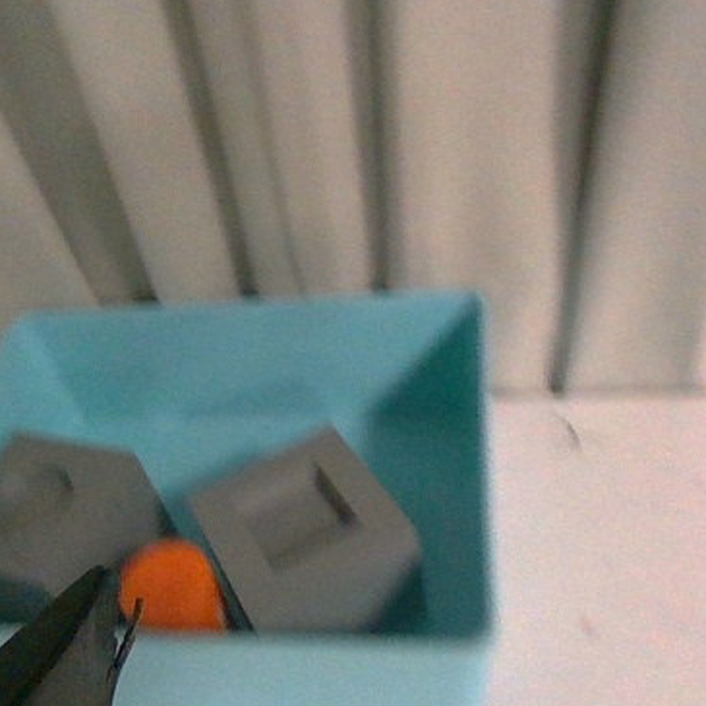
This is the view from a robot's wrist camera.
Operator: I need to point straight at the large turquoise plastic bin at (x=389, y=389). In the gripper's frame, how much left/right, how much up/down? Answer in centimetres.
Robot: Go 2.5cm to the right and 18.1cm down.
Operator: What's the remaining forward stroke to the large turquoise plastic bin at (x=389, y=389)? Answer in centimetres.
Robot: 37.1cm ahead.
